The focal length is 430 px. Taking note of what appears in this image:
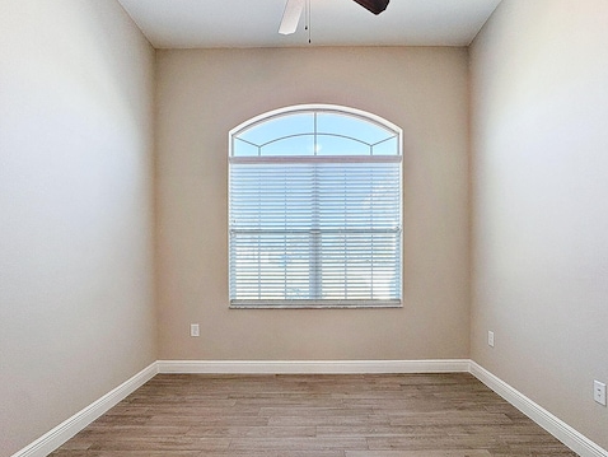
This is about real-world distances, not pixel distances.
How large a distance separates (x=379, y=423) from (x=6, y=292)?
7.07ft

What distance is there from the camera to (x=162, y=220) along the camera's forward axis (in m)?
3.95

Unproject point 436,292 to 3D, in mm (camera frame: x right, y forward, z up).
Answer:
(1213, 3853, -583)

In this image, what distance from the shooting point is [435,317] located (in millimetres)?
3843

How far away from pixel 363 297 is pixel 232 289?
47.8 inches

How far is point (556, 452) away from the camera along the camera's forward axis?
217cm

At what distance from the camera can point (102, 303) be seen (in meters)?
2.93

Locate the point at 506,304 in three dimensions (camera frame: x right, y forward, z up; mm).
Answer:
(1499, 3103, -565)

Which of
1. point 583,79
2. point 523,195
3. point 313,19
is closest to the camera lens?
point 583,79

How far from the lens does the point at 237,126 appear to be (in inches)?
158

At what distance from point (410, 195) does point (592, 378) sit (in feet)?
7.10

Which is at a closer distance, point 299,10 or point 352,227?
point 299,10

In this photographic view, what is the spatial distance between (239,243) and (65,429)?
2036mm

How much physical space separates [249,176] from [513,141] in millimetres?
2223

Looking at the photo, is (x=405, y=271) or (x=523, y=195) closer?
(x=523, y=195)

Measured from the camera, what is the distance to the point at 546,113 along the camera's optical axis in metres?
2.62

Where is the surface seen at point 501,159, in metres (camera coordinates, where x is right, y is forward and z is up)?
(1.49, 3.24, 0.51)

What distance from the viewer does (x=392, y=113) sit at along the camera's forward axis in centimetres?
397

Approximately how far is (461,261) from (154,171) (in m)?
2.90

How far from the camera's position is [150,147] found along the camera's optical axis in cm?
391

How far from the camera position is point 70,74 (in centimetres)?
268

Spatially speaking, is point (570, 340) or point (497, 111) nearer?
point (570, 340)

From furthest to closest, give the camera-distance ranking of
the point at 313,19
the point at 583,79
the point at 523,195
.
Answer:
the point at 313,19, the point at 523,195, the point at 583,79
